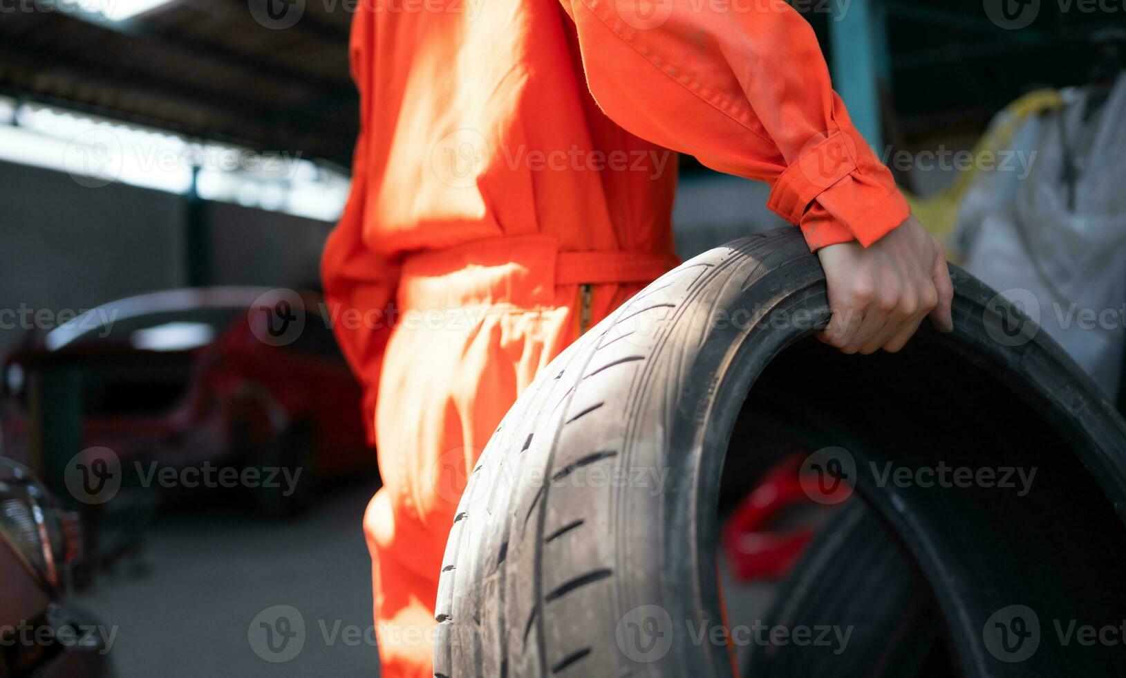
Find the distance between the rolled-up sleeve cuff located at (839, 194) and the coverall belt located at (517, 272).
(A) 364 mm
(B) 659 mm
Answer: (A) 364 mm
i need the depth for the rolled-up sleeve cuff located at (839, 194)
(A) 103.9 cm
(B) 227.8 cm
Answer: (A) 103.9 cm
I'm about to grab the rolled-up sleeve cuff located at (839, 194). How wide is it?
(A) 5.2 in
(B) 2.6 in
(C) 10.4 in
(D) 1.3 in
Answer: (A) 5.2 in
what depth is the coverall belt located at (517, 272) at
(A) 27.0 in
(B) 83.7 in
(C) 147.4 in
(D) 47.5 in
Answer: (D) 47.5 in
